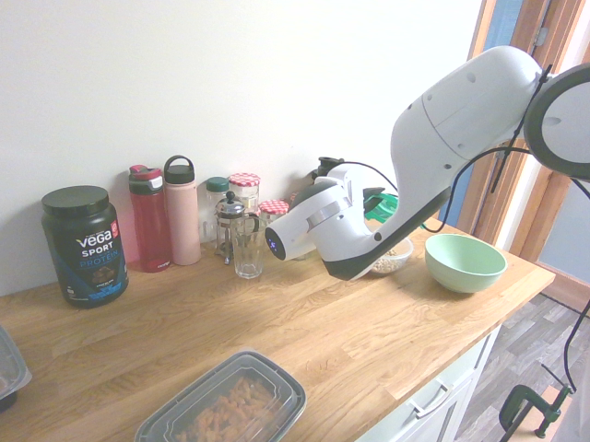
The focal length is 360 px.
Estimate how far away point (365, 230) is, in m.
0.62
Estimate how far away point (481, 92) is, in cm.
39.6
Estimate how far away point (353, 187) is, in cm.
78.3
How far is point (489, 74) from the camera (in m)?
0.39
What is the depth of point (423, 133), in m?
0.45
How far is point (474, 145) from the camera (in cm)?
43.1
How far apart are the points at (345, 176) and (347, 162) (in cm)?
5.8
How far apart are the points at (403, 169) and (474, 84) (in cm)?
13.0
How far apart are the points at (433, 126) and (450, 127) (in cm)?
1.9
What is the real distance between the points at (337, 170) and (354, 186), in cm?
5.6
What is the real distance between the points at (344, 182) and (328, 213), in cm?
15.5
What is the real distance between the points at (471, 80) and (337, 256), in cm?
32.4
